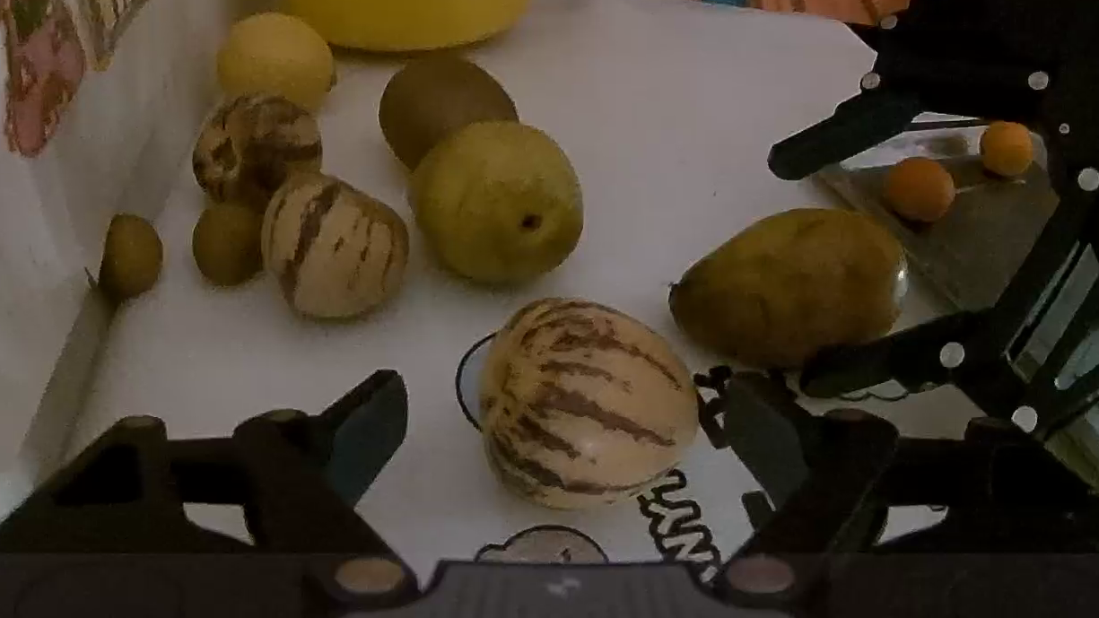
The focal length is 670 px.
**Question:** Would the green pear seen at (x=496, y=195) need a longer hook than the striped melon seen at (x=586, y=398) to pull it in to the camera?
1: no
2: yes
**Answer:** 2

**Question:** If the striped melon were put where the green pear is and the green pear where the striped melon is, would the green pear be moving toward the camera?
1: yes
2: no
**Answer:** 1

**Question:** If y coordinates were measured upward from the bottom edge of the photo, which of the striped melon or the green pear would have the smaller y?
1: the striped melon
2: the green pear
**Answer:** 1

